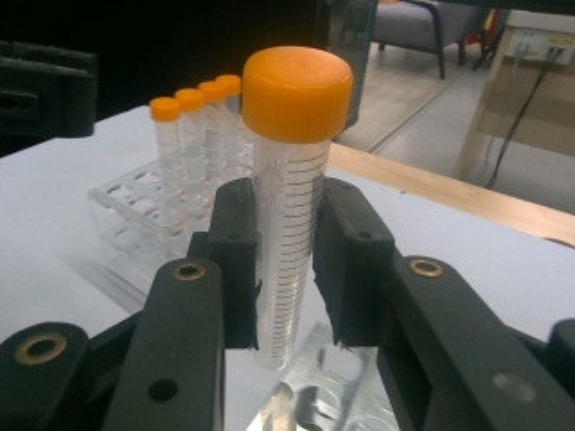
**Which of point 532,29 and the orange-capped tube located at 290,200 is the camera farther from?**
point 532,29

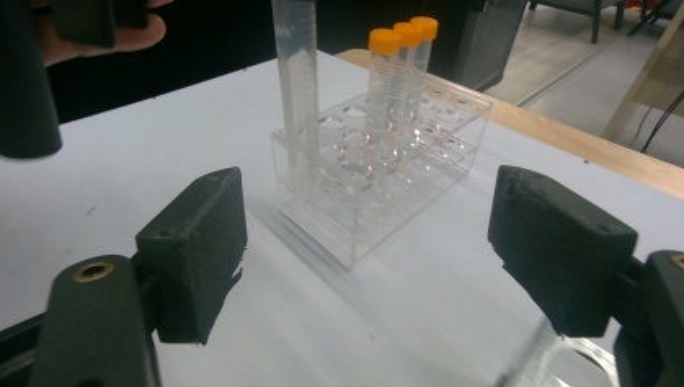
**Which of point 211,358 and the tube located at 297,87 is the camera farther from?**
point 211,358

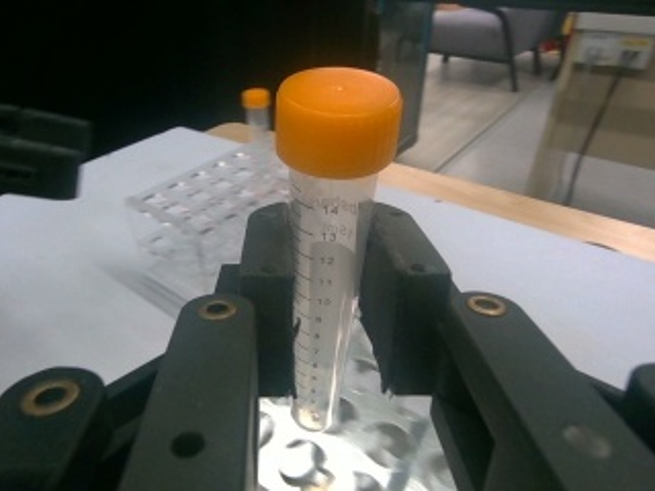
**Which of the orange cap located at 336,115 and point 164,115 is the camera farther from?**
point 164,115

